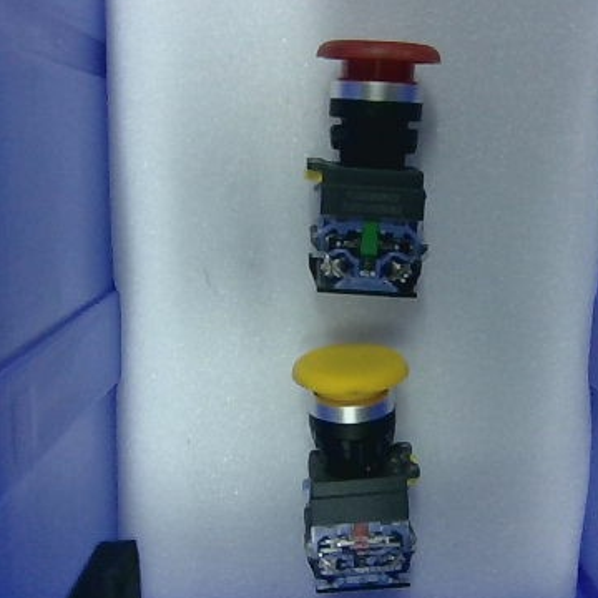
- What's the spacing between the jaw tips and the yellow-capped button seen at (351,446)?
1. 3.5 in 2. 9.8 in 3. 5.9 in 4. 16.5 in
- 1
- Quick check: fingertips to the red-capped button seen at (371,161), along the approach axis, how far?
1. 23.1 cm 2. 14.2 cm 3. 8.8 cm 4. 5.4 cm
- 3
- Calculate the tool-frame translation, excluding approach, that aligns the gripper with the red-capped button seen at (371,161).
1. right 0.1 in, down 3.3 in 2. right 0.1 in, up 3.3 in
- 2
